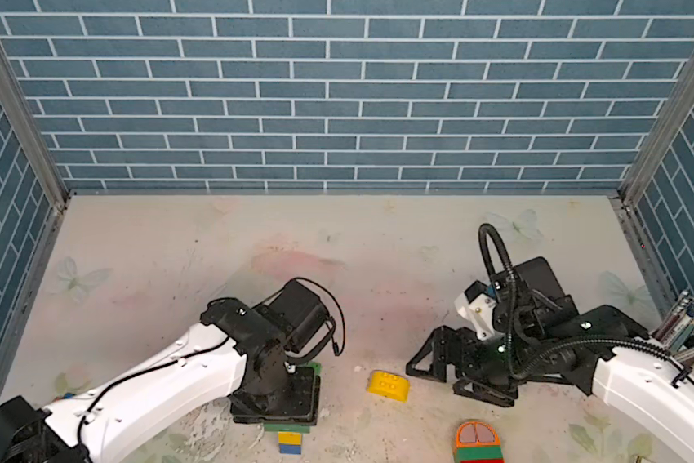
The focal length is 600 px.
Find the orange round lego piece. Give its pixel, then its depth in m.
(470, 433), 0.883 m
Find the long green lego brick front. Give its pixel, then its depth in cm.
(472, 453), 87.7 cm
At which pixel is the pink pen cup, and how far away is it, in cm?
(678, 318), 85.2 cm
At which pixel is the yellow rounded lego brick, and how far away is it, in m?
(392, 386), 0.946 m
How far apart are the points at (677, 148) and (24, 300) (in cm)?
126.1
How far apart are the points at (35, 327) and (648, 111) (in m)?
1.191
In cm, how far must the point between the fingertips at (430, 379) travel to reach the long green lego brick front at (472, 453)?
15.8
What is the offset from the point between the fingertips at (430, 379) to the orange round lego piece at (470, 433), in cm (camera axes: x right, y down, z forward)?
7.2, 9.6, 7.4
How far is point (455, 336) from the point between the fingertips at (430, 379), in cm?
10.3
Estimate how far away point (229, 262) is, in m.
1.120
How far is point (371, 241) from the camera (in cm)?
116.3
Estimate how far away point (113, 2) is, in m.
0.954
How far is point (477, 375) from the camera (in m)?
0.717
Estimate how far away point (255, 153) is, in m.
1.197
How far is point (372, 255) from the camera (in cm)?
113.8
